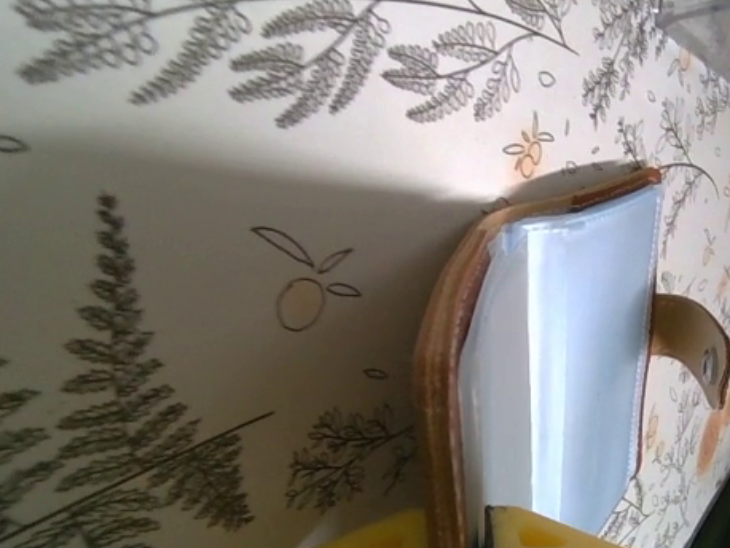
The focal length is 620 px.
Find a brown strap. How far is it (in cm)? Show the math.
Location: (687, 335)
Opposite edges: (652, 308), (729, 375)
Span in pixels = sqrt((729 - 652)**2 + (375 - 308)**2) = 102 px
Physical span ~ 3.0 cm
Distance = focal length * physical span / span in pixels = 620 * 3.0 / 102 = 18.2 cm
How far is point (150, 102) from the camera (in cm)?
6.8
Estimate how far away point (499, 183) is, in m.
0.125
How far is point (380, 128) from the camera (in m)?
0.096
